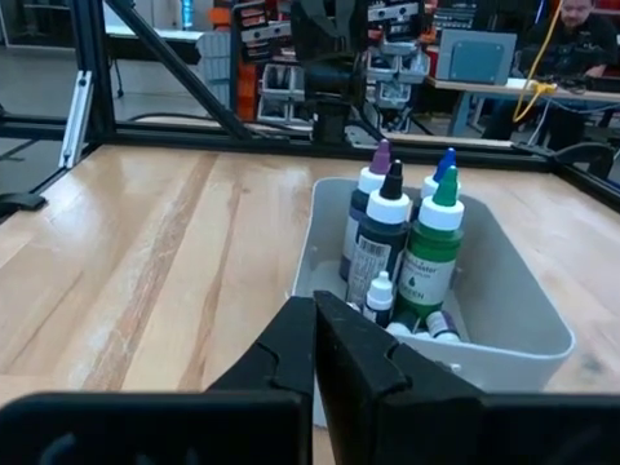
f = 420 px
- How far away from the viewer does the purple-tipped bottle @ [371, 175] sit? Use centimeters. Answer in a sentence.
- Along the camera's viewing axis, the purple-tipped bottle @ [371, 175] is 31.7 centimeters out.
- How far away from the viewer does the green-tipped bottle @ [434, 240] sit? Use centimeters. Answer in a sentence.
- Along the camera's viewing axis, the green-tipped bottle @ [434, 240] is 28.0 centimeters out.
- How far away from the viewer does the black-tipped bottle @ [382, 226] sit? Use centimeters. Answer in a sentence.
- Along the camera's viewing axis, the black-tipped bottle @ [382, 226] is 28.5 centimeters out.
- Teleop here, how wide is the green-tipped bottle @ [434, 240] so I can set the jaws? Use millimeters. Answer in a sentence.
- A grasp on the green-tipped bottle @ [434, 240] requires a jaw opening of about 32 millimeters.
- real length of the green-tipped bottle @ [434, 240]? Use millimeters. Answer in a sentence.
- Measured end to end, the green-tipped bottle @ [434, 240] is approximately 105 millimeters.
